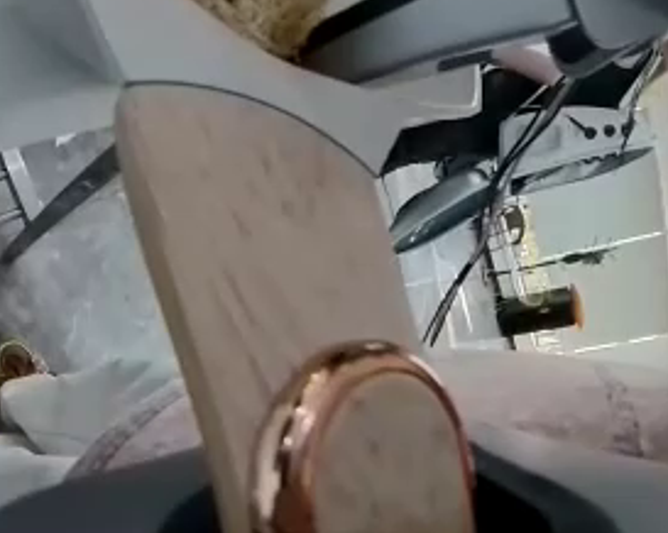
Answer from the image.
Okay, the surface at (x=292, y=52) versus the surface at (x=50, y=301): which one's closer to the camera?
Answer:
surface at (x=292, y=52)
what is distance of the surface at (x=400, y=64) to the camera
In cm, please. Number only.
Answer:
9.7
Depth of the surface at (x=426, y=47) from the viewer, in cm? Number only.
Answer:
9.2
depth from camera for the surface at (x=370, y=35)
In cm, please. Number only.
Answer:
9.4
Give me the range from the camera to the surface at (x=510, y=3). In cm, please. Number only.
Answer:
8.1
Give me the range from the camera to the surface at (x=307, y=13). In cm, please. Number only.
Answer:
8.7
